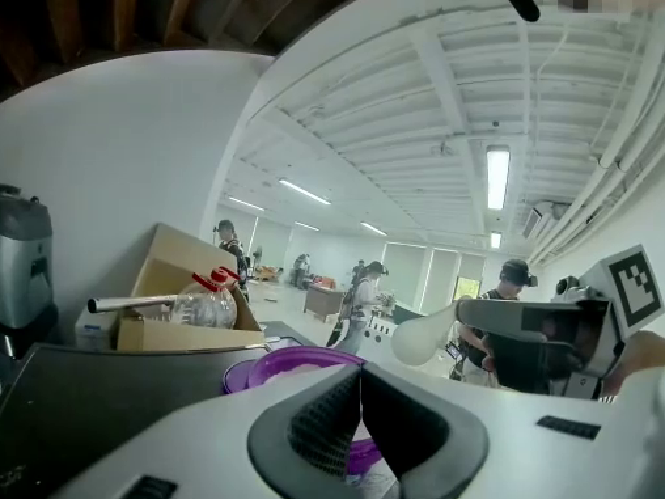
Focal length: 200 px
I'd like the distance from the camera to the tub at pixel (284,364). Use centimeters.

23.0 centimeters

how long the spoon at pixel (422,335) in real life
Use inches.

2.4 inches

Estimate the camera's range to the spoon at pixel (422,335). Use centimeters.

19.2 centimeters

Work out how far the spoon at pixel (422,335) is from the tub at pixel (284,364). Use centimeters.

17.2 centimeters

